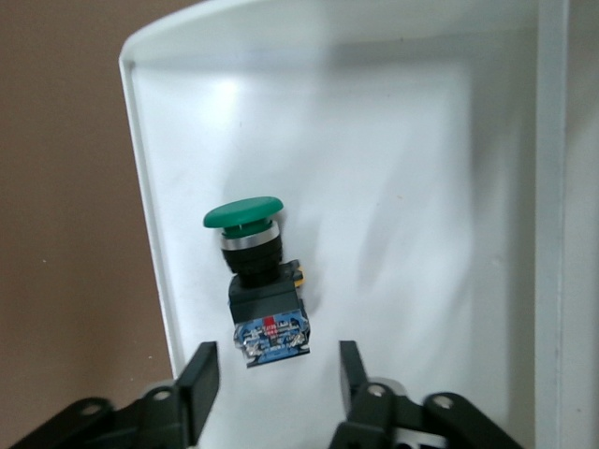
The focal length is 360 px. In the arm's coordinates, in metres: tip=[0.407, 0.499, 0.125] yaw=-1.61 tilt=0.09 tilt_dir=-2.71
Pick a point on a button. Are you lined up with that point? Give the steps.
Button: at (255, 276)
Going straight down, the gripper lands at: (279, 302)
Gap right in the image ~ -0.015 m
Gap up in the image ~ 0.014 m
Image right, in the arm's axes = (cos(yaw), sin(yaw)) = (cos(-1.61), sin(-1.61)) = (-0.039, -0.999)
Image up, in the arm's axes = (-sin(yaw), cos(yaw)) = (0.999, -0.039)
Move = gap right * image right + gap up * image up = -0.015 * (-0.039, -0.999) + 0.014 * (0.999, -0.039) = (0.015, 0.014) m
New position = tip + move = (0.407, 0.499) + (0.015, 0.014) = (0.422, 0.513) m
Length of the move = sqrt(0.015**2 + 0.014**2) = 0.021 m
Lined up (within 0.02 m)? 0.021 >= 0.02, so no
